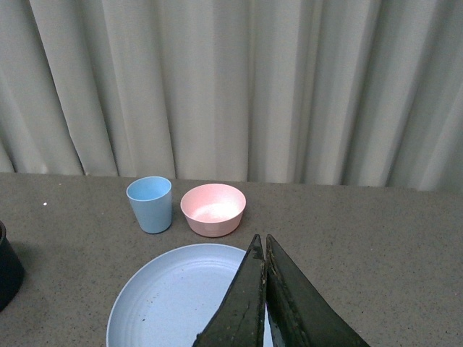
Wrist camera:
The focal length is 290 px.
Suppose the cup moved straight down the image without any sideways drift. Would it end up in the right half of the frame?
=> No
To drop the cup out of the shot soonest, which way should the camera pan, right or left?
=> Right
